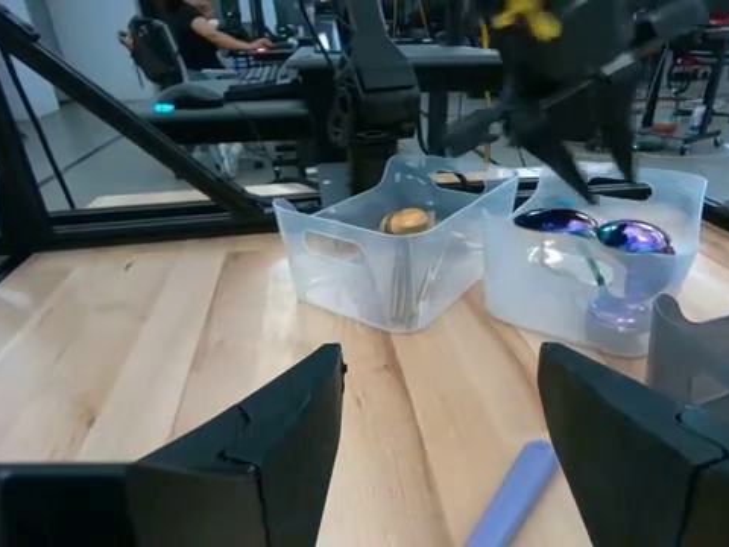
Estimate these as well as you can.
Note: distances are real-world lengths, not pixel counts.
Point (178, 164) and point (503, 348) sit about thirty-seven centimetres from each other.
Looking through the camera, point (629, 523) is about seven centimetres away.
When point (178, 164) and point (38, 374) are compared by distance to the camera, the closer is point (38, 374).
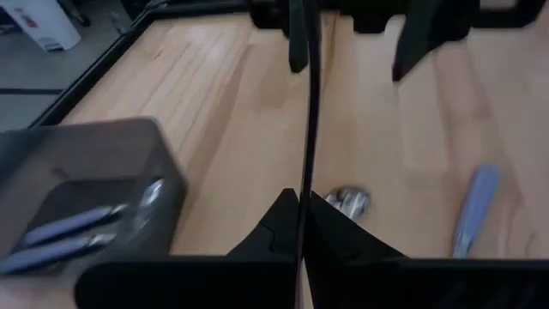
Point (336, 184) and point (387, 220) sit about six centimetres from each other.
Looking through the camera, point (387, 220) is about twenty-four centimetres away.
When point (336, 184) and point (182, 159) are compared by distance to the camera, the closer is point (336, 184).
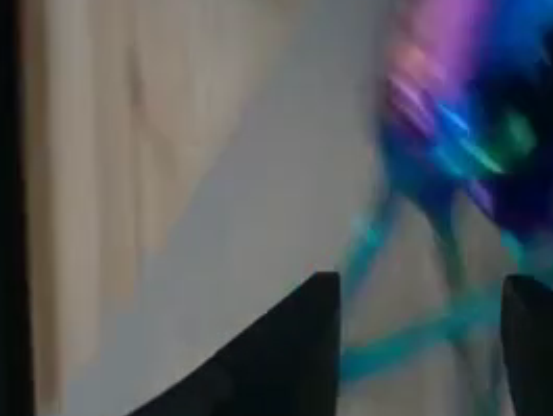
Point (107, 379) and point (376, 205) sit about fourteen centimetres from each other.
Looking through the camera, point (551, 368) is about eight centimetres away.
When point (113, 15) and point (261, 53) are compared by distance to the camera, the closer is point (261, 53).
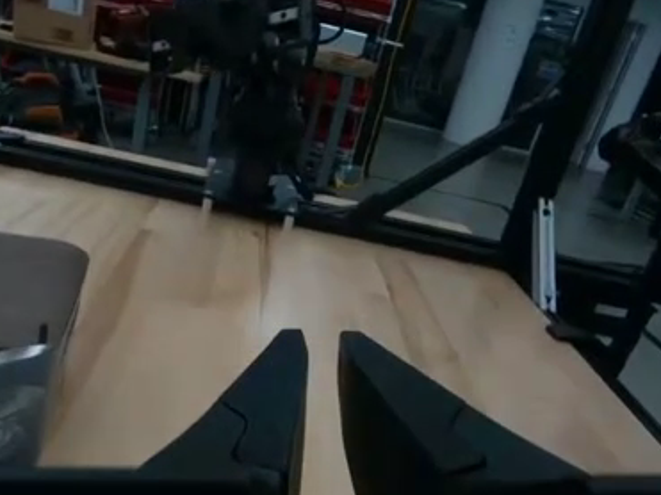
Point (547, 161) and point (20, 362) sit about sixty-six centimetres from each other.
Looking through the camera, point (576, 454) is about forty-four centimetres away.
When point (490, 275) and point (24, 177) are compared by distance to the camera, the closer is point (24, 177).
